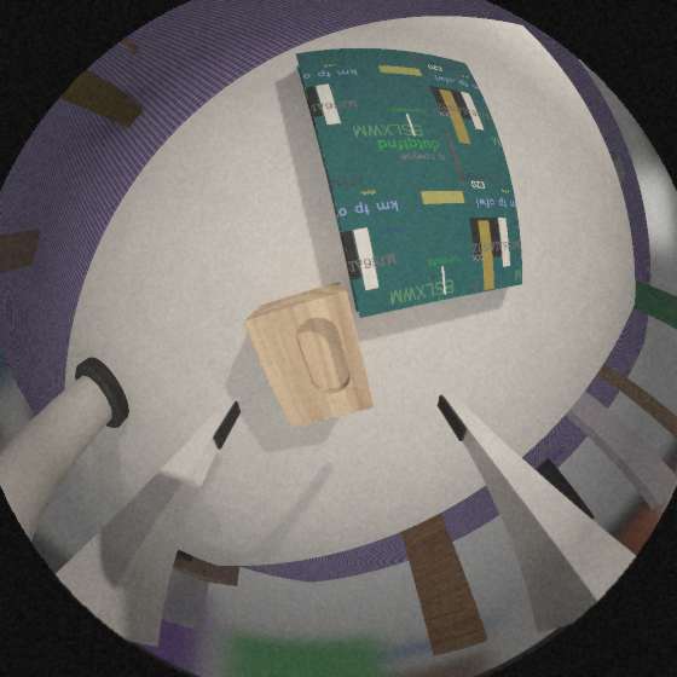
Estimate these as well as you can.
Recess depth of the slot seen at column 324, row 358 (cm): 0.6 centimeters
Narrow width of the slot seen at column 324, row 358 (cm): 2.3 centimeters
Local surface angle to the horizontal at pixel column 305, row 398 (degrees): 0 deg
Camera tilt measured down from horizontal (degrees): 68 deg
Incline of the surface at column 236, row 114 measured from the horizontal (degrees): 0 deg
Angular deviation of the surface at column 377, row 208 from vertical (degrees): 90 deg
